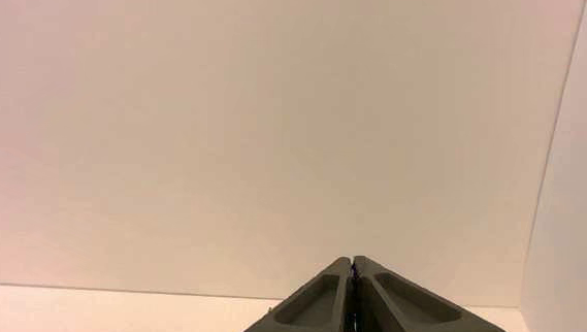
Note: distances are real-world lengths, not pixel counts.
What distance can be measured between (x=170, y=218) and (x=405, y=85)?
386 mm

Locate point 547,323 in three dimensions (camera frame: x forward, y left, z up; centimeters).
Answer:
(55.5, -34.4, -21.3)

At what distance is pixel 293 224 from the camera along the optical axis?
63.9 cm

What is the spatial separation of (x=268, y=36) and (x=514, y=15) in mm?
298

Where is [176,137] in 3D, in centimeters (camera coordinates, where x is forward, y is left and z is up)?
(61.8, 15.8, 3.8)

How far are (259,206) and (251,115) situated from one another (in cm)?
13.2

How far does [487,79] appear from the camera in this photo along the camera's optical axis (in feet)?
1.79

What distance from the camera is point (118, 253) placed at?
69.3cm

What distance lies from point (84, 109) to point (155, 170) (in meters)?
0.12

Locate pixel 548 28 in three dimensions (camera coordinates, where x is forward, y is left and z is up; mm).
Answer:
(521, -309, 167)

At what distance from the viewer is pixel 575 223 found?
508 mm

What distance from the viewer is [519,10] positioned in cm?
52.0

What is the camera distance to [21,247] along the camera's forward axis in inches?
28.07

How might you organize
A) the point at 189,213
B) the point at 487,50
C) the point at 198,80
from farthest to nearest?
the point at 189,213 → the point at 198,80 → the point at 487,50

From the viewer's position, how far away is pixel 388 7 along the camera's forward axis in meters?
0.53

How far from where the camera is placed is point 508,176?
580 mm

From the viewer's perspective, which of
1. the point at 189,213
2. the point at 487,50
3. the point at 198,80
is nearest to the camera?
the point at 487,50

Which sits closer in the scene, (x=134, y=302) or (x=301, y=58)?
(x=301, y=58)

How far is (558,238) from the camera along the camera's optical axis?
0.54 meters

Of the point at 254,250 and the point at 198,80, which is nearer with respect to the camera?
the point at 198,80

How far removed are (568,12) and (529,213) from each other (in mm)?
264

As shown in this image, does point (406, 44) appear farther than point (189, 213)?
No

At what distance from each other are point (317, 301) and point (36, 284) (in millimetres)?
782
